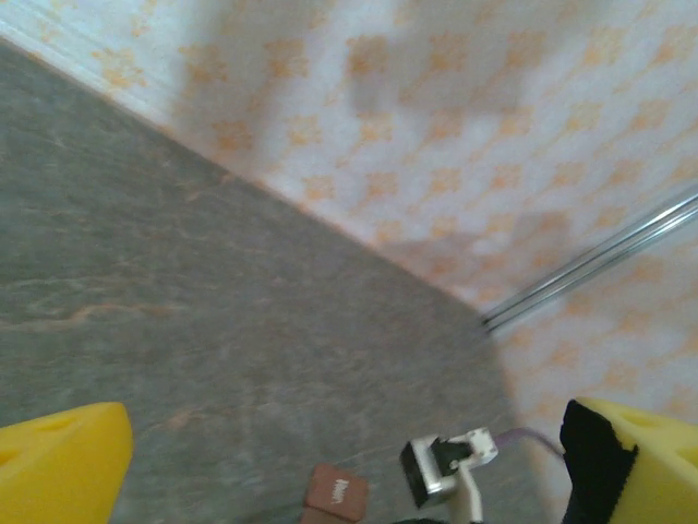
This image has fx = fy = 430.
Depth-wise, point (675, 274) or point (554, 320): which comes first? Point (675, 274)
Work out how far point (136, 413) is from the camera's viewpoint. 325 mm
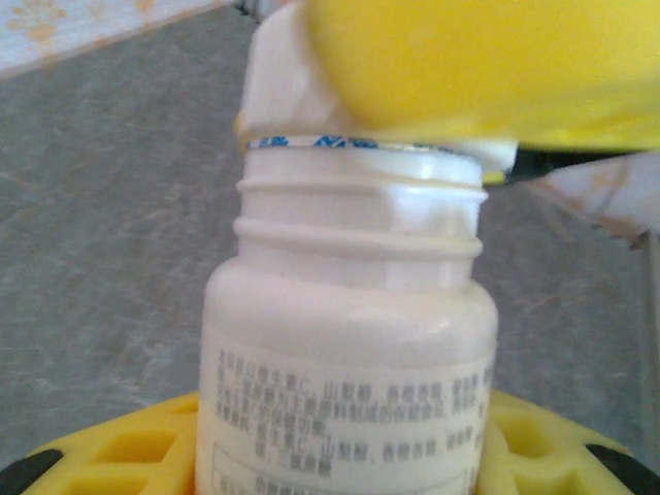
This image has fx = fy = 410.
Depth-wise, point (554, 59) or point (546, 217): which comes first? Point (554, 59)
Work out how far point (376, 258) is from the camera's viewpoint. 50 mm
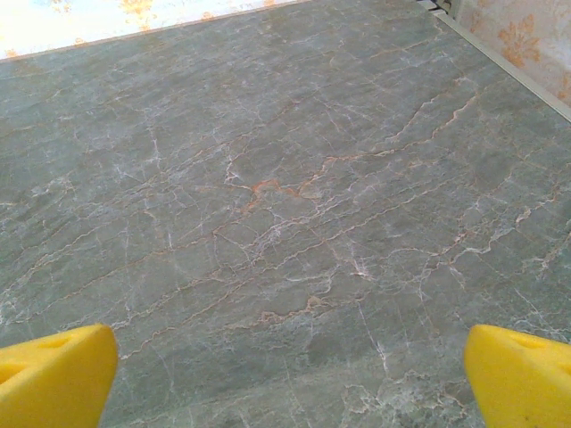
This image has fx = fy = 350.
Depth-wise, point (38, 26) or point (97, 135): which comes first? Point (97, 135)
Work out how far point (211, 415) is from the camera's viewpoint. 140 mm
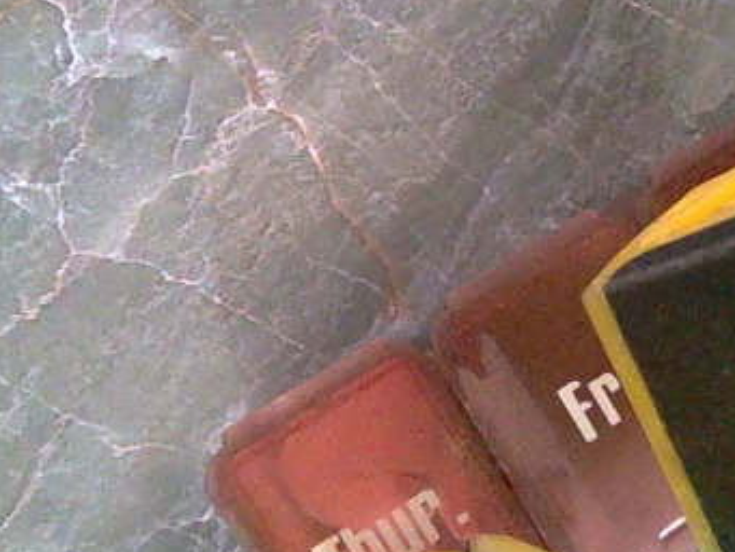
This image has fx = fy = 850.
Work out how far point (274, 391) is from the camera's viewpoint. 117 mm
